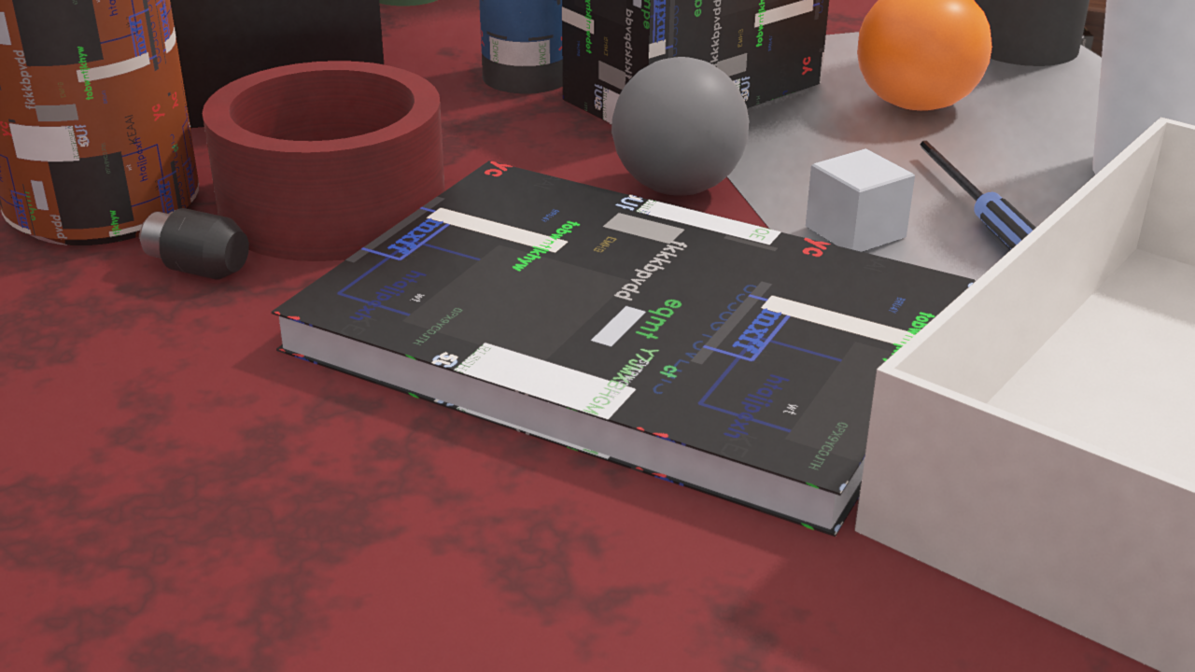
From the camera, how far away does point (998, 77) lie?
0.738 metres

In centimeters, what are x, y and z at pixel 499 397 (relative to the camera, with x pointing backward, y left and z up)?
(-46.3, 3.2, -2.0)

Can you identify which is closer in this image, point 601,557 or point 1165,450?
point 601,557

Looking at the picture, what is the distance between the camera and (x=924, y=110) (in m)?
0.698

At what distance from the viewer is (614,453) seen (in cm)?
45.0

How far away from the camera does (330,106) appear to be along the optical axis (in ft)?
2.034

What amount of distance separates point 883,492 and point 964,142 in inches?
12.05

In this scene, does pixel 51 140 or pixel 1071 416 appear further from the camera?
pixel 51 140

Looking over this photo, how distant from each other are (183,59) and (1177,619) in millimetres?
497

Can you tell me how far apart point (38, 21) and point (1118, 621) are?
0.422 metres

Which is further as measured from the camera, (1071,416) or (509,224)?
(509,224)

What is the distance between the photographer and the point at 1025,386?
48.4cm

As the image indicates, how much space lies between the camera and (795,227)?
0.590m

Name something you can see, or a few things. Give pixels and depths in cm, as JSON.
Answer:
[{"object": "ball", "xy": [680, 126], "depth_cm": 57.6}, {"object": "cube", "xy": [859, 201], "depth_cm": 55.6}]

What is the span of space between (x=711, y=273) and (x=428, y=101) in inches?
5.83

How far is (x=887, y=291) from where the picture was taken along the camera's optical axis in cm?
51.2

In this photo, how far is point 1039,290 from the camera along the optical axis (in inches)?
18.90

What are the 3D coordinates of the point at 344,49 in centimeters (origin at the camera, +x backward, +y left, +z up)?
(-67.1, 12.2, 13.8)
